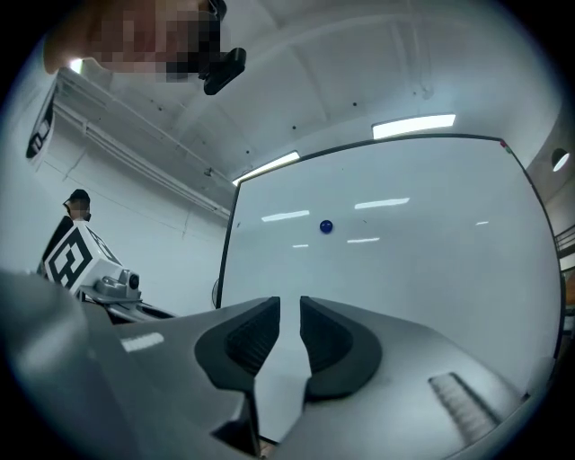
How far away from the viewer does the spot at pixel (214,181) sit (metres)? 2.673 metres, roughly.
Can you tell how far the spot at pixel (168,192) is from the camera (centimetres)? 222.6 centimetres, roughly.
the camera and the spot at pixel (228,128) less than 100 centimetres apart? no
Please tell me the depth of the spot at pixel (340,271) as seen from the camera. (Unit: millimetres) 262 millimetres, roughly.
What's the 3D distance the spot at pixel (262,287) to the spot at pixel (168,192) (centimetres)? Around 317.7 centimetres.
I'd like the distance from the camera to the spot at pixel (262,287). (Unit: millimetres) The spot at pixel (262,287) sits about 321 millimetres away.
